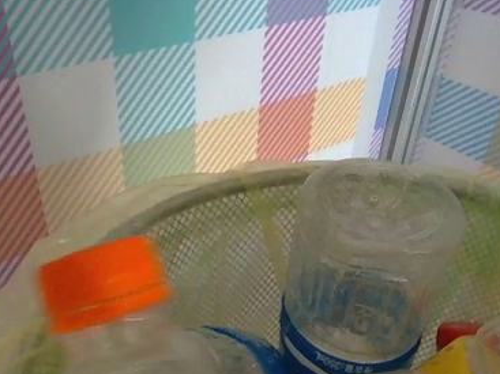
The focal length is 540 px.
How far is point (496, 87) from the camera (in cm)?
64.9
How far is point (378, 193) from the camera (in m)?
0.26
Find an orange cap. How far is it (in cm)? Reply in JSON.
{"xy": [111, 280], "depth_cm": 11.8}
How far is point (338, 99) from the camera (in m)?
0.68
